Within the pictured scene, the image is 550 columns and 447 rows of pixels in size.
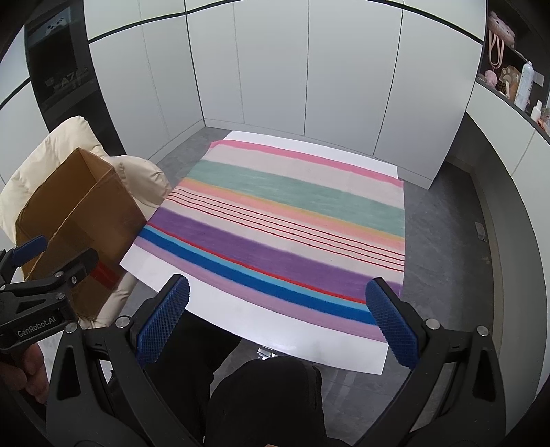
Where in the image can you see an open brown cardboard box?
(79, 213)

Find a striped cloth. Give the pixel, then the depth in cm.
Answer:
(285, 224), 42.0 cm

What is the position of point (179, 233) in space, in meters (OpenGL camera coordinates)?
(-0.201, -0.035, -0.408)

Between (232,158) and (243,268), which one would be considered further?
(232,158)

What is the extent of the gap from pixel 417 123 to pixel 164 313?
1.26 meters

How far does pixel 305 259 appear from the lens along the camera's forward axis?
1.211 feet

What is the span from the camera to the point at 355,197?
0.46 m

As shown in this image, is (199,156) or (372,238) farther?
(199,156)

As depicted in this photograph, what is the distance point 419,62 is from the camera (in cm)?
63.3

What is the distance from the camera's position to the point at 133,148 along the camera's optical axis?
1.10 meters

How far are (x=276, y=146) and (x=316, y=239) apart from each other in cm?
32.4

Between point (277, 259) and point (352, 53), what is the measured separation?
1056 millimetres

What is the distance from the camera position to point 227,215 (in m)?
0.44

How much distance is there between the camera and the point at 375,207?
1.450 feet

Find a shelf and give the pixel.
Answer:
(515, 93)

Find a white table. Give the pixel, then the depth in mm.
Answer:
(248, 326), 297 mm

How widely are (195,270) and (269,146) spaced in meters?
0.41

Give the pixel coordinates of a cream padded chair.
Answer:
(51, 154)

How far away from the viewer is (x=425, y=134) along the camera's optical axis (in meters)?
0.89

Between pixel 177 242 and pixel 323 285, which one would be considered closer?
pixel 323 285

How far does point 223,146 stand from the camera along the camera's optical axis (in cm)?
60.1

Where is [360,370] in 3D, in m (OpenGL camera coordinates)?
(0.130, -0.236, -0.241)
